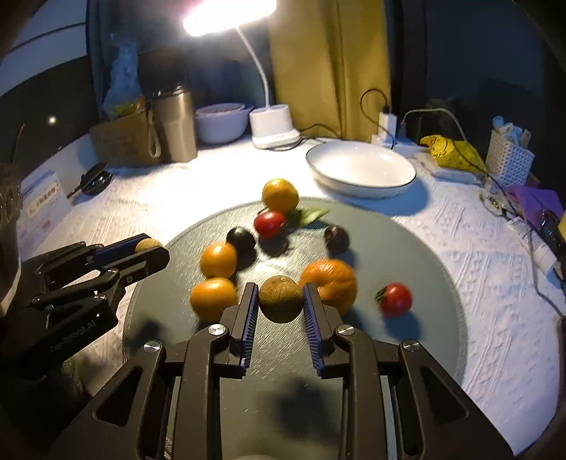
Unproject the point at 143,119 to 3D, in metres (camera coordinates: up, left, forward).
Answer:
(0.224, 0.273, 0.331)

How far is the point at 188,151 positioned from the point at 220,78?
0.26m

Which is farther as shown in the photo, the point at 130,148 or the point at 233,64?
the point at 233,64

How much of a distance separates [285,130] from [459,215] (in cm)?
39.6

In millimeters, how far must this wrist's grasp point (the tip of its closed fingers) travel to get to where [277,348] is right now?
51

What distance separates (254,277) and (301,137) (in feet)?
1.33

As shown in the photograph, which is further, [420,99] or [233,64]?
[233,64]

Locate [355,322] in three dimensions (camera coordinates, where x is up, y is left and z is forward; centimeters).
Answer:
(-7.1, -5.9, 15.3)

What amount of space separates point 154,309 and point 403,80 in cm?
63.0

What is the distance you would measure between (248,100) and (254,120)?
8.0 cm

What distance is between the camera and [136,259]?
0.12 meters

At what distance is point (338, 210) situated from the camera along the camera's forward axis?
263 mm

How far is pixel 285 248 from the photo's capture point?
0.22 m

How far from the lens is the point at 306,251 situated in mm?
215

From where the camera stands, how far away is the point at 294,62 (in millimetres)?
369

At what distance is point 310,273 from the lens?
0.15 m

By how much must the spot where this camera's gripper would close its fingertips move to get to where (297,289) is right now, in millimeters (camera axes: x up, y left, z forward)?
(6, -8, -18)

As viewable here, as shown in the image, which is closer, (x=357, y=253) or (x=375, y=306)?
(x=375, y=306)

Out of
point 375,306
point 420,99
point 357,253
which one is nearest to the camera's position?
point 375,306

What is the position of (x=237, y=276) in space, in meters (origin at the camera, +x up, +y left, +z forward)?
(-0.042, 0.039, 0.196)

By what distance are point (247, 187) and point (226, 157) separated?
0.14 meters

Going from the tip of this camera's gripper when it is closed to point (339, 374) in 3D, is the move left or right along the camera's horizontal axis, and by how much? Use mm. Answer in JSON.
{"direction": "right", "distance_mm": 20}

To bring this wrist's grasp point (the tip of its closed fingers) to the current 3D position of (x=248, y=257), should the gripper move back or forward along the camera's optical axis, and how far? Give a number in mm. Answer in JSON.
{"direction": "forward", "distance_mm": 84}

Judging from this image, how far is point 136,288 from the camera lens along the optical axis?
0.608 feet

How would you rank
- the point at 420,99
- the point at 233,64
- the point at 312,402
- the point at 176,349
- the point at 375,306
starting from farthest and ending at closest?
the point at 233,64
the point at 420,99
the point at 375,306
the point at 312,402
the point at 176,349

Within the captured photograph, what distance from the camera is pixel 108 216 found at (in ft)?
0.94

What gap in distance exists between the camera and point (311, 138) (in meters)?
0.49
